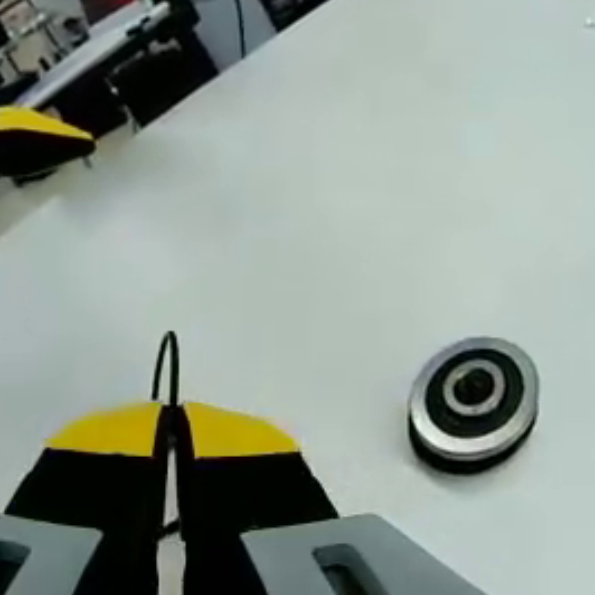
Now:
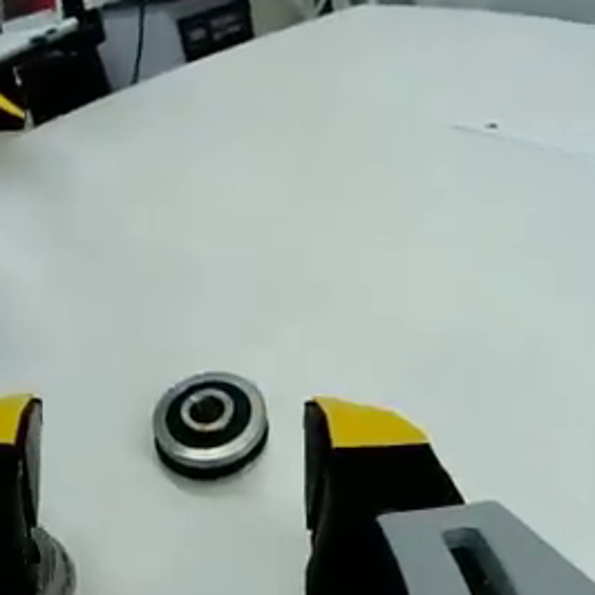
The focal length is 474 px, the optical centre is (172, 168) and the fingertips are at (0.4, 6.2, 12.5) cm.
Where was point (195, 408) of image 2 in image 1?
[459, 386]
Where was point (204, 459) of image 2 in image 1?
[474, 450]
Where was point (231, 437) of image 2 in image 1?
[505, 417]
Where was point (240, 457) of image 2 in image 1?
[514, 441]
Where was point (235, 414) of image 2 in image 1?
[508, 388]
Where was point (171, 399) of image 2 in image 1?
[428, 378]
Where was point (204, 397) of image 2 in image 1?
[469, 370]
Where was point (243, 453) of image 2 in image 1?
[518, 435]
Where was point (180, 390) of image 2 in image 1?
[437, 365]
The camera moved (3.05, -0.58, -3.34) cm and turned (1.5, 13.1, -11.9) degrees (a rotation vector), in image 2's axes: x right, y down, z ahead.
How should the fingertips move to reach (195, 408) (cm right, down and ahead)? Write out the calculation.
In image 1: (459, 386)
Lens distortion: too large to triangulate
Depth ≈ 15.9 cm
Right of the camera ≈ 0.9 cm
Down from the camera ≈ 8.8 cm
Offset = (right, down, depth) - fingertips = (0.9, 8.8, 15.9) - (0.4, 6.2, 12.5) = (0.5, 2.6, 3.4) cm
Is that point where the fingertips would close? no
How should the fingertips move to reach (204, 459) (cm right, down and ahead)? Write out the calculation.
In image 1: (474, 450)
Lens distortion: too large to triangulate
Depth ≈ 14.0 cm
Right of the camera ≈ 1.1 cm
Down from the camera ≈ 9.9 cm
Offset = (right, down, depth) - fingertips = (1.1, 9.9, 14.0) - (0.4, 6.2, 12.5) = (0.7, 3.7, 1.5) cm
Is that point where the fingertips would close? no
